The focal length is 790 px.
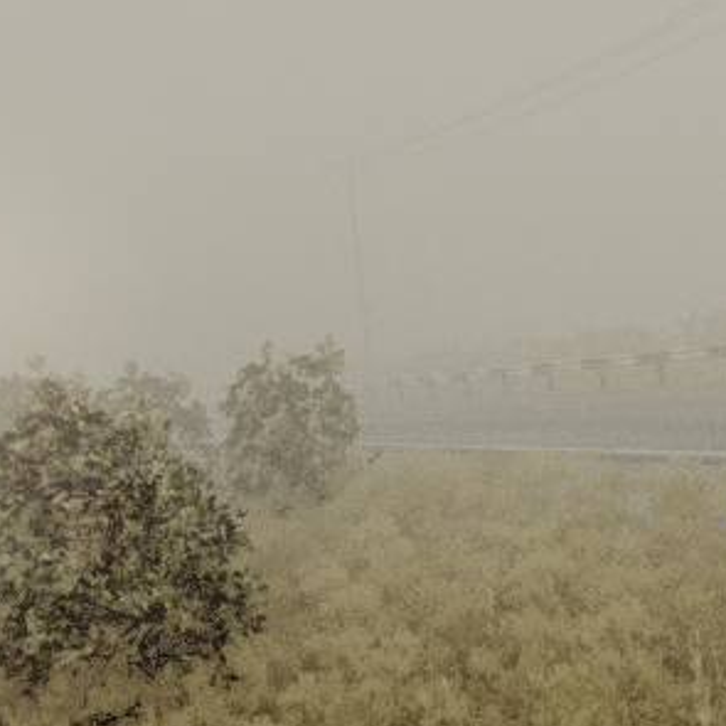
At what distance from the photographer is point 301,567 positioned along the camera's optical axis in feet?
31.2

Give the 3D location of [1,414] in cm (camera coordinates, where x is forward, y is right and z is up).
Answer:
(1645, -772, -120)

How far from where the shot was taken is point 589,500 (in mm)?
10606

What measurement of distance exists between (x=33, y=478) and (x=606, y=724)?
5.97 meters

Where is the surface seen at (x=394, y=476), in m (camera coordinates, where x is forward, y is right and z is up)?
(15.80, 0.63, -2.39)

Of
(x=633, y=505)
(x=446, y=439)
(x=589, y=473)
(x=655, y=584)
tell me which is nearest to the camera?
(x=655, y=584)

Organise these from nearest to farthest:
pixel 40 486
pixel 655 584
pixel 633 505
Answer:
pixel 655 584 → pixel 40 486 → pixel 633 505

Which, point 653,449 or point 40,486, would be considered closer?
point 40,486

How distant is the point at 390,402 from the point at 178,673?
82.2 feet

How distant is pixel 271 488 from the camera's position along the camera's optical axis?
47.8ft

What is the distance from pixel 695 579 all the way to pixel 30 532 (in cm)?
629

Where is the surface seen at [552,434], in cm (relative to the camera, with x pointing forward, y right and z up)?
(1615, 382, -158)

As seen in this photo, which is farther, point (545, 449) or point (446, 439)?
point (446, 439)

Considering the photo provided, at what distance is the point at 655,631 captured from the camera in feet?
18.9

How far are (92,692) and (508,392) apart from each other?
71.7ft

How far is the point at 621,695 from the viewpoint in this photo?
465cm

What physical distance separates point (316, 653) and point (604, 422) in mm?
10594

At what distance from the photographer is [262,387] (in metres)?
14.0

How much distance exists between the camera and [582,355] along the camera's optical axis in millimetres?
27195

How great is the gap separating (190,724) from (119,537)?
5.18 ft

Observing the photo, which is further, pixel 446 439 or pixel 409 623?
pixel 446 439

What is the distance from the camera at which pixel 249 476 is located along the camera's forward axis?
14.7 m
